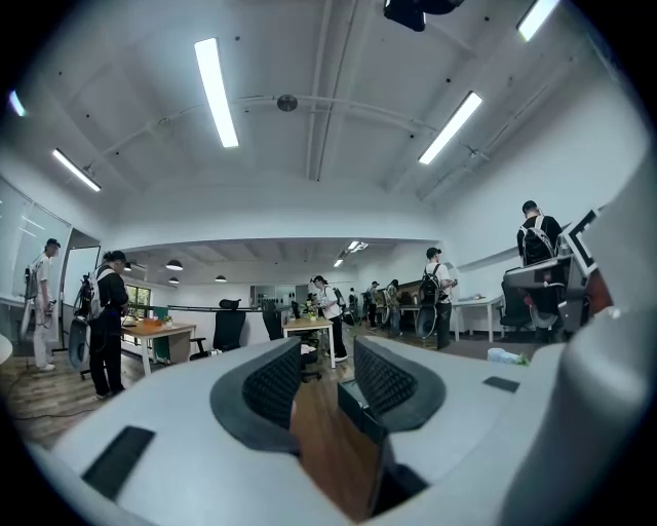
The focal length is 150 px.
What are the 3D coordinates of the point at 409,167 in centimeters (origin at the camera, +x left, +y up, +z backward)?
(-148.0, 172.0, -237.0)

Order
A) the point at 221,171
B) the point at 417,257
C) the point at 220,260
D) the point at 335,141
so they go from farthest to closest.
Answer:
the point at 220,260, the point at 417,257, the point at 221,171, the point at 335,141

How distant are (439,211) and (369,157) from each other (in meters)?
2.079

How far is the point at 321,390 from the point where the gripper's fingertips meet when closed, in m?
0.570

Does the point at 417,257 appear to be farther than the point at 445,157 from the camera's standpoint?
Yes

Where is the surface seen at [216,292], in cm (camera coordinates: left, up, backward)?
(416.0, -111.1, -503.0)

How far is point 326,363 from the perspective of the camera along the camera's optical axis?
2.406 m

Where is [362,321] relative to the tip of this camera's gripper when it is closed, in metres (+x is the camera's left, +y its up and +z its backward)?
(-1.470, -2.388, -6.048)

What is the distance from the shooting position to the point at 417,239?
292.5 cm

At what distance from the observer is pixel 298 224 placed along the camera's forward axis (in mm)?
2554

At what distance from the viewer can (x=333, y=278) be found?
588.2cm

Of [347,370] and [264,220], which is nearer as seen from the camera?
[347,370]

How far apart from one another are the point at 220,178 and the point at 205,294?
450.0 centimetres

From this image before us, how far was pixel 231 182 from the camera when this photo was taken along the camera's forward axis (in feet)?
8.260

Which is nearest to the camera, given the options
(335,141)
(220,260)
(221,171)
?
(335,141)

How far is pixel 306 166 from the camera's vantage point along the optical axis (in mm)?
2480

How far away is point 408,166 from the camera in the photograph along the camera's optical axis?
239.6 cm

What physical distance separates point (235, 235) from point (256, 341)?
66.53 inches

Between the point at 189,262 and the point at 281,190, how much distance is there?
5.427 m

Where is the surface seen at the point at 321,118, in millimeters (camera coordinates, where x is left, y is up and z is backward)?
(78, 2017, -1708)

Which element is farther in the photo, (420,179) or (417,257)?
(417,257)

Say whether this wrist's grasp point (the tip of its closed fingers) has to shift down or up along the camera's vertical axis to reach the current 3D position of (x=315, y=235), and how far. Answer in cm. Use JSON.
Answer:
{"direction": "up", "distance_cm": 50.2}

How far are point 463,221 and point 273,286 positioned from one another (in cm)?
582.6

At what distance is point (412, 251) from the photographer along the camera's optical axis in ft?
13.790

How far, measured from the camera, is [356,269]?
6.123 metres

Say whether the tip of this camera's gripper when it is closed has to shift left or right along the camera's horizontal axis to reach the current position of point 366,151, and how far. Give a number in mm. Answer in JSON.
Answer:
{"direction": "right", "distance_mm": 678}

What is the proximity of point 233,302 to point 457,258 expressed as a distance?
4152 mm
